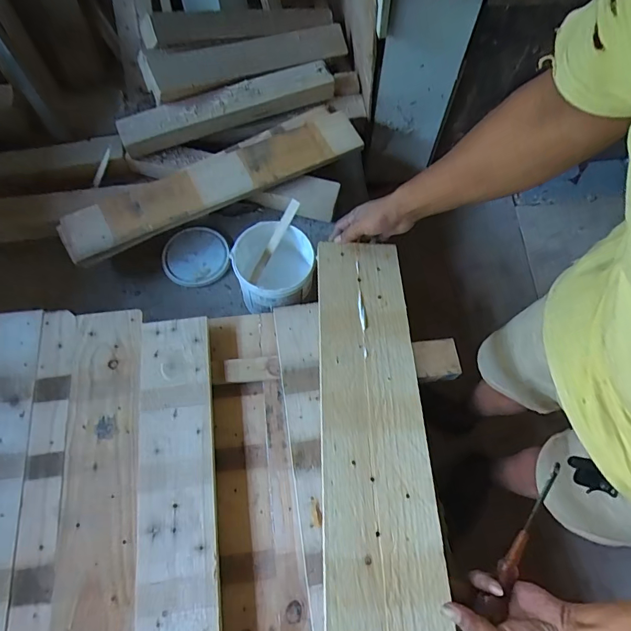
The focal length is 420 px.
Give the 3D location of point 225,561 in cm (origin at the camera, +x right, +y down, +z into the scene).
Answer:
(-16.2, 44.3, 75.8)

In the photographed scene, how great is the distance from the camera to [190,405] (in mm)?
824

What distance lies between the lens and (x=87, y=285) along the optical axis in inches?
46.15

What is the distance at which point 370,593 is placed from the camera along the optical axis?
438 millimetres

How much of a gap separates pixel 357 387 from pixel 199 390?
0.398 meters

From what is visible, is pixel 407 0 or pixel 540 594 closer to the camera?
pixel 540 594

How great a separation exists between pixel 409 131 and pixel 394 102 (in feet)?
0.479

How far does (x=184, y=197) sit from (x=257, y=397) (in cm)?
56.3

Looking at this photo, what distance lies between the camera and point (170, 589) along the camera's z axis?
706mm

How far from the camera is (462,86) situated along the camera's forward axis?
4.223 ft

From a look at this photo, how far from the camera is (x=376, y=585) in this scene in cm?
44.3

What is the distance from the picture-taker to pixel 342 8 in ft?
4.756

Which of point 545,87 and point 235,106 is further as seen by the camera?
point 235,106

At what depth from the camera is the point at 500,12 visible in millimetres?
1082

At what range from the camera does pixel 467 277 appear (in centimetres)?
139.0

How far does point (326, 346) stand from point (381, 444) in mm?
152

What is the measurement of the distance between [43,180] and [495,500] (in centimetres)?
154.2

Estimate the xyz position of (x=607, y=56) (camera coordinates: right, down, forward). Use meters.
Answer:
(0.199, -0.177, 0.288)

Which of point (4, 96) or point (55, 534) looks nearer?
point (55, 534)

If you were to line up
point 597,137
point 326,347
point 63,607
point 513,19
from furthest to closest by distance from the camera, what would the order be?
point 513,19, point 63,607, point 326,347, point 597,137

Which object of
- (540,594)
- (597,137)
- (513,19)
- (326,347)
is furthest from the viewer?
(513,19)

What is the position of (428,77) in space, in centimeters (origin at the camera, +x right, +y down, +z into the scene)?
(32.4, -68.4, 120.9)

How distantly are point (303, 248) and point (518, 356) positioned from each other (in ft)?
1.797
